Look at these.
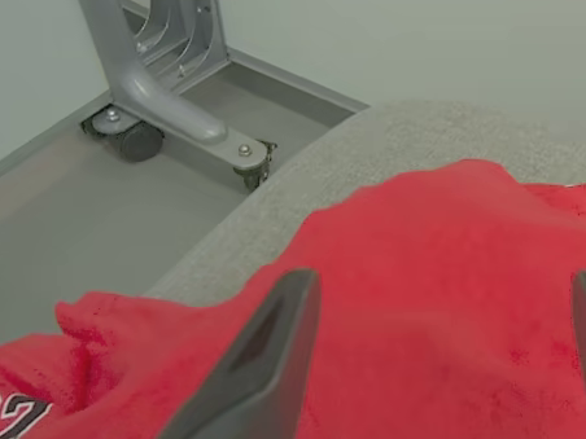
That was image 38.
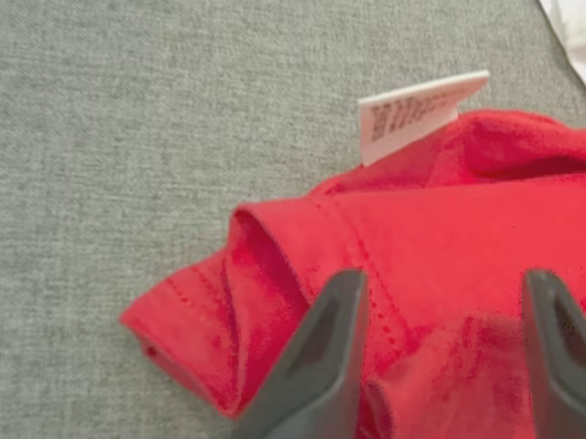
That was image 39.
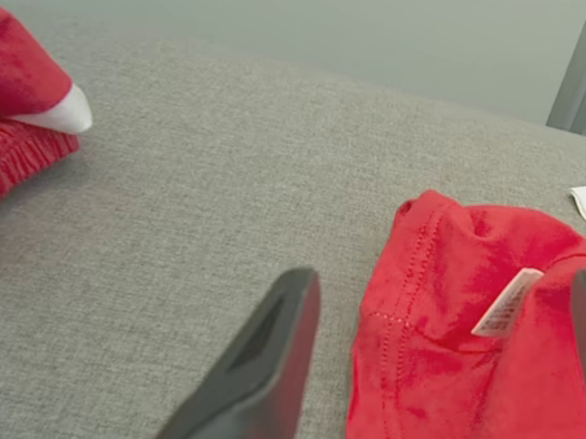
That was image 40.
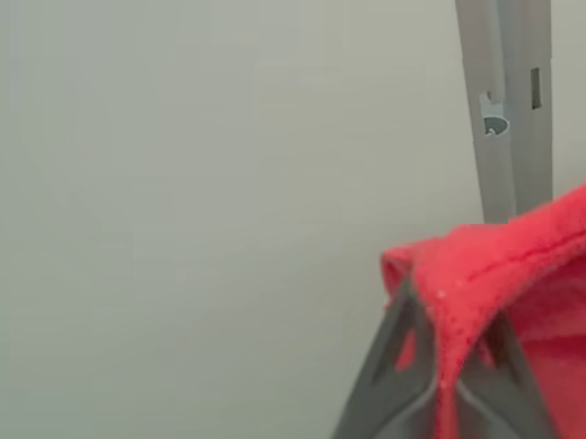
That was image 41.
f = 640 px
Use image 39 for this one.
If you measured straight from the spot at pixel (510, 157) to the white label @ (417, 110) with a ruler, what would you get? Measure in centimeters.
3.3 cm.
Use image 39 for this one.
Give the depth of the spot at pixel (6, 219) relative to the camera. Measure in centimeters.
14.4 cm.
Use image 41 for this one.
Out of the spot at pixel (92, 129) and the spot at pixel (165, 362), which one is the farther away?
The spot at pixel (165, 362).
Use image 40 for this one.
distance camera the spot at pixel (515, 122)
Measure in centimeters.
42.4 cm.
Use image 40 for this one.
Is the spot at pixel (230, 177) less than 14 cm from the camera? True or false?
False.
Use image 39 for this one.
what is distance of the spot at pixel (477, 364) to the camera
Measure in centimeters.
11.6 cm.
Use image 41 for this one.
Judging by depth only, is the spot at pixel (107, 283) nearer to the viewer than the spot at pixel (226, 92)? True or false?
False.
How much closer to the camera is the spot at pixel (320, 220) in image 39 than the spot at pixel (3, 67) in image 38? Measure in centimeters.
58.7 cm.
